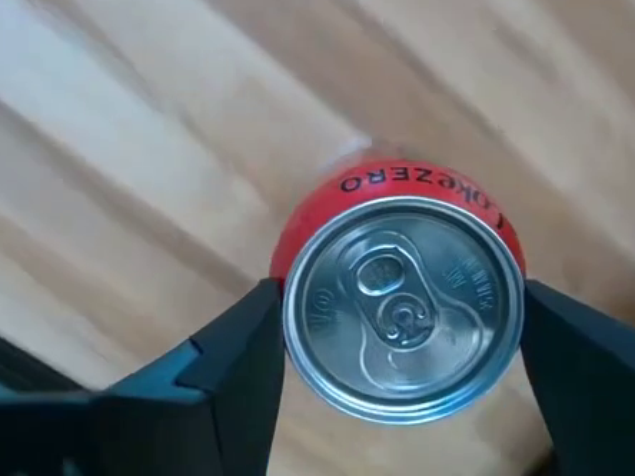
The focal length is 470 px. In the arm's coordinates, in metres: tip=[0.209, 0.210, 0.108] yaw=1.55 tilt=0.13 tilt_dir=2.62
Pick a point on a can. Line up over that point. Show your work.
Can: pixel (399, 262)
Going straight down, the gripper lands at: (412, 299)
Error right in the picture ≈ -0.003 m
Error up in the picture ≈ 0.011 m
Picture right, in the arm's axes = (cos(yaw), sin(yaw)) = (cos(1.55), sin(1.55)) = (0.021, 1.000)
Picture up, in the arm's axes = (-sin(yaw), cos(yaw)) = (-1.000, 0.021)
Move = error right * picture right + error up * picture up = -0.003 * (0.021, 1.000) + 0.011 * (-1.000, 0.021) = (-0.011, -0.003) m
Target = tip + move = (0.209, 0.210) + (-0.011, -0.003) = (0.198, 0.207) m
Distance to move = sqrt((-0.011)^2 + (-0.003)^2) = 0.011 m
Already lined up (within 0.02 m)? 0.011 < 0.02, so yes
